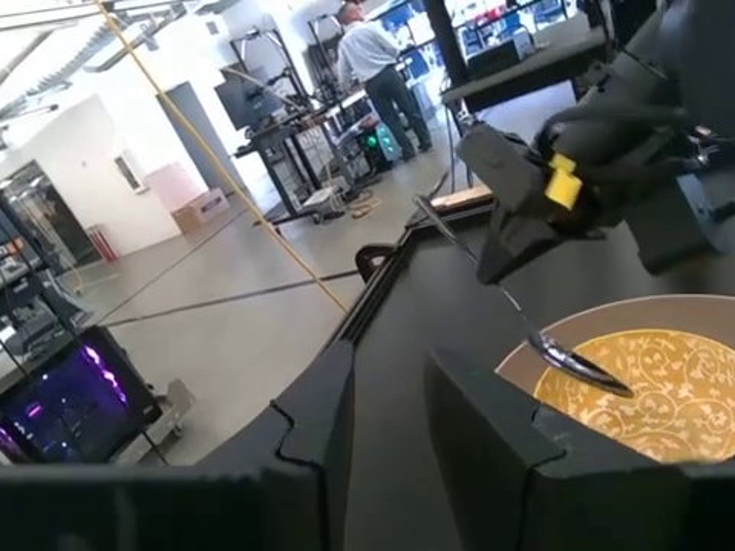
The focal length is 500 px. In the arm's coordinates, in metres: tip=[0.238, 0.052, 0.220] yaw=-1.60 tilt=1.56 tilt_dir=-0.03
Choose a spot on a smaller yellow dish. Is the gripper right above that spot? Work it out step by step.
Smaller yellow dish: at (662, 395)
Going straight down, the gripper lands: below the picture
Gap right in the picture: about 0.123 m
Gap up in the picture: about 0.174 m
Picture right, in the arm's axes = (cos(yaw), sin(yaw)) = (cos(-1.60), sin(-1.60)) = (-0.029, -1.000)
Picture up, in the arm's axes = (-sin(yaw), cos(yaw)) = (1.000, -0.029)
Move = gap right * picture right + gap up * picture up = 0.123 * (-0.029, -1.000) + 0.174 * (1.000, -0.029) = (0.170, -0.128) m
Goal = tip + move = (0.238, 0.052) + (0.170, -0.128) = (0.408, -0.076) m
Distance to move = sqrt(0.170^2 + (-0.128)^2) = 0.213 m
Lined up (within 0.02 m)? 0.213 >= 0.02, so no
